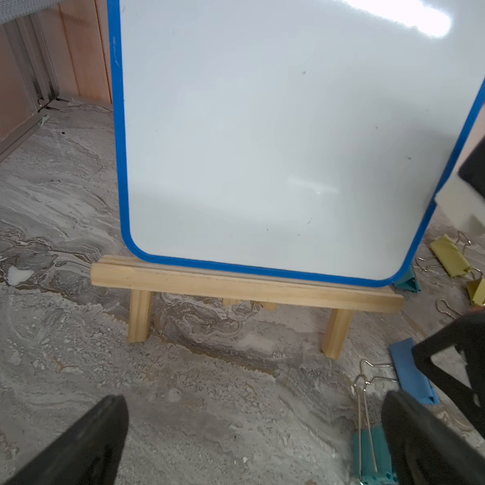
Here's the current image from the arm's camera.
> If the whiteboard at (x=295, y=113) were moved to the right, would it end up farther from the gripper? Reply YES or NO.
YES.
> The whiteboard at (x=295, y=113) stays put; if you carried the wooden easel there, would you move it right or left across the image?
right
> Which way, up or down in the image, would the whiteboard at (x=295, y=113) have to slide to end up at the wooden easel?
down
